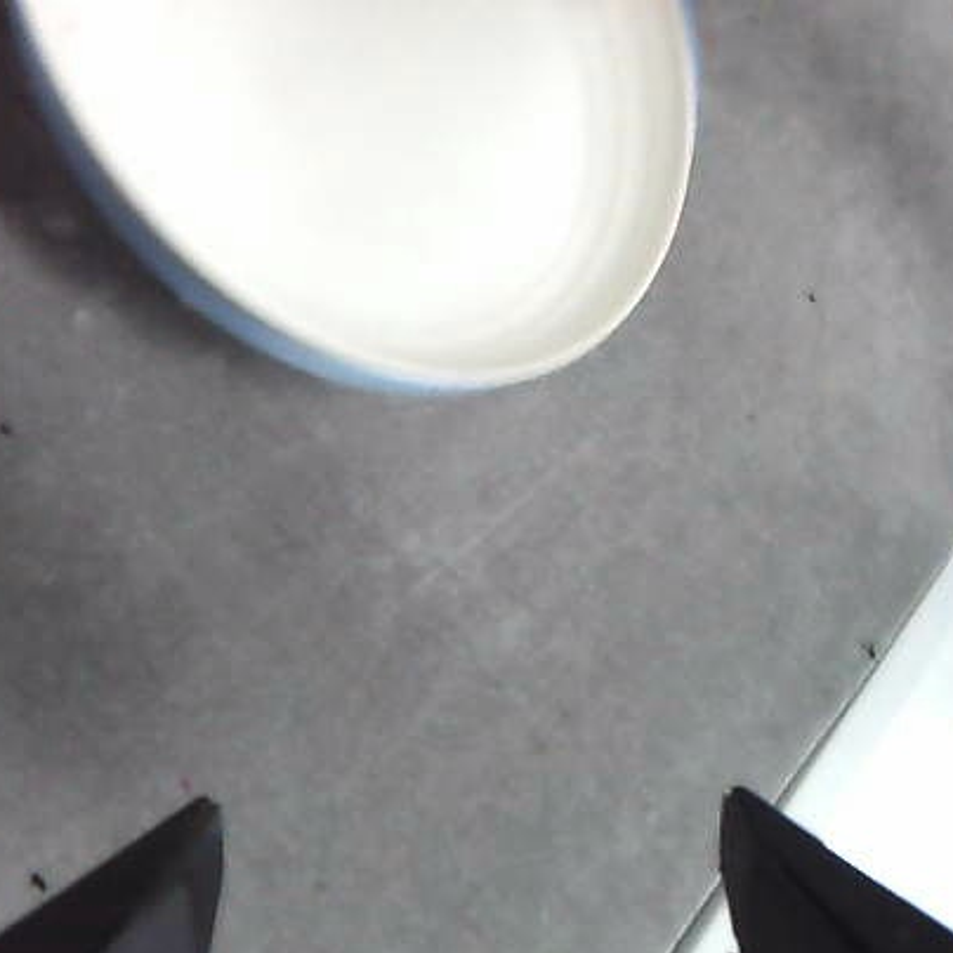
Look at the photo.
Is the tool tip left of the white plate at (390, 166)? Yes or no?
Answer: no
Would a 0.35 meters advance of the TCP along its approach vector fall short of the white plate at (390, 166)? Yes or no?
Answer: no
